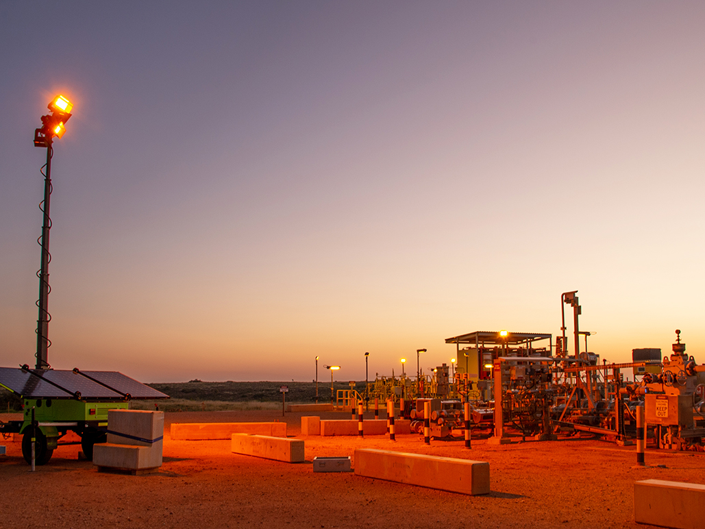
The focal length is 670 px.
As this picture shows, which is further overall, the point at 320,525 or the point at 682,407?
the point at 682,407

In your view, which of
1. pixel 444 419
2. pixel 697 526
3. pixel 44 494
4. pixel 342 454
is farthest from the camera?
pixel 444 419

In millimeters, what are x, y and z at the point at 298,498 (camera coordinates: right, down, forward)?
(-881, 3802, 10793)

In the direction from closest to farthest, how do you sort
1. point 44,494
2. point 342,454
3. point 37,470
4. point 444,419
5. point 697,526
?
point 697,526
point 44,494
point 37,470
point 342,454
point 444,419

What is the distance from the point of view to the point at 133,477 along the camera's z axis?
41.9 ft

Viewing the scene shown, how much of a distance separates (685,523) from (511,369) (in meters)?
14.1

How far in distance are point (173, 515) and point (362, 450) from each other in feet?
15.8

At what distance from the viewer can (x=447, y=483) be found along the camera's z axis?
11263mm

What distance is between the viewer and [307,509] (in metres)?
9.86

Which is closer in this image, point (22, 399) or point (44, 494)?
point (44, 494)

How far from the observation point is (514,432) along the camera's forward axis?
82.2ft

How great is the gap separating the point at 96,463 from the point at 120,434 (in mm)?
715

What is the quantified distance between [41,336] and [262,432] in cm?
827

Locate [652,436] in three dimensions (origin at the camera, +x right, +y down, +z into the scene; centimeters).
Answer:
(966, 556, 2171)

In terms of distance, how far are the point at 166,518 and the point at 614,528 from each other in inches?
235

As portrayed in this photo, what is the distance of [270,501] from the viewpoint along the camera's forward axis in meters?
10.5

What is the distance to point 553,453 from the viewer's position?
18.4 m

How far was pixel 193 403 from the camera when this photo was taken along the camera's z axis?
7177 centimetres

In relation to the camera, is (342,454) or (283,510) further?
(342,454)

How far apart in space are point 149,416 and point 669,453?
524 inches

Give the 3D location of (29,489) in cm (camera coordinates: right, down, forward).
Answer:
(-557, 388, 1133)

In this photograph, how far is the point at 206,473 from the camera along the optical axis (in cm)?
1379

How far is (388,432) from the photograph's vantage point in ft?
81.8
